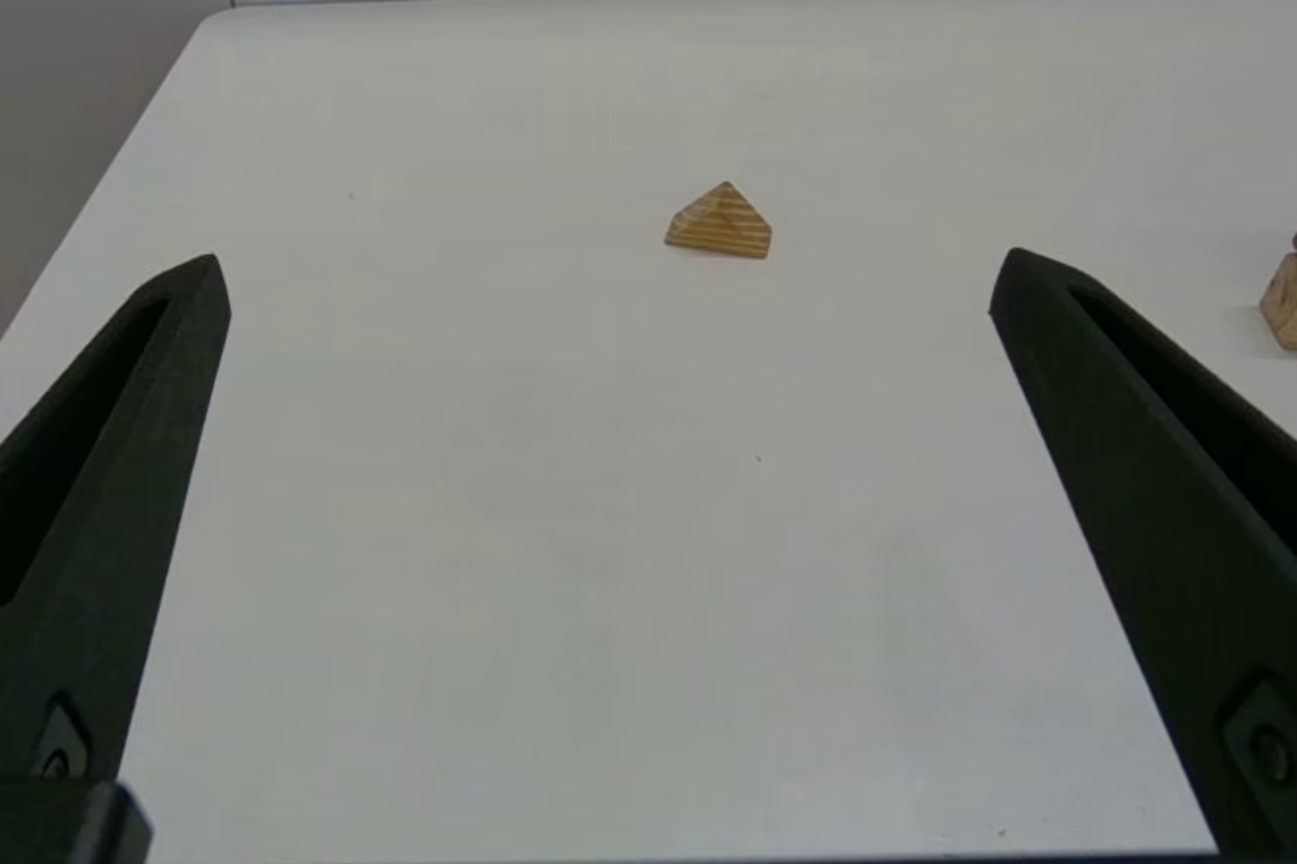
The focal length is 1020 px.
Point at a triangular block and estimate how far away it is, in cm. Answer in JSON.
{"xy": [714, 225], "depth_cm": 48.2}
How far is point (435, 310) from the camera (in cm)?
45.4
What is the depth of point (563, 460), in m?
0.385
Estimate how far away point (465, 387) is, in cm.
41.6
